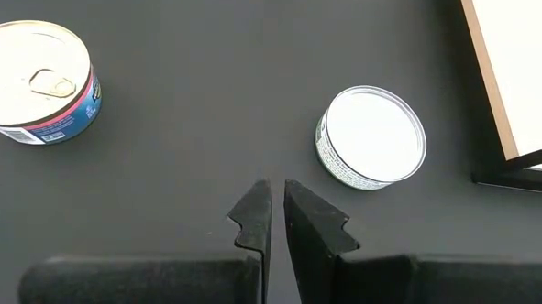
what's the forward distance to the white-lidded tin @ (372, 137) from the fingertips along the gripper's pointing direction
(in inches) 5.0
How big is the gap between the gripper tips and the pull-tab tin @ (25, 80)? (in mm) 196
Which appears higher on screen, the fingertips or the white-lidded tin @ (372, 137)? the white-lidded tin @ (372, 137)
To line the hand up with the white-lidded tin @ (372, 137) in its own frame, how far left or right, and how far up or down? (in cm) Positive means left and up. (-8.7, -2.6)
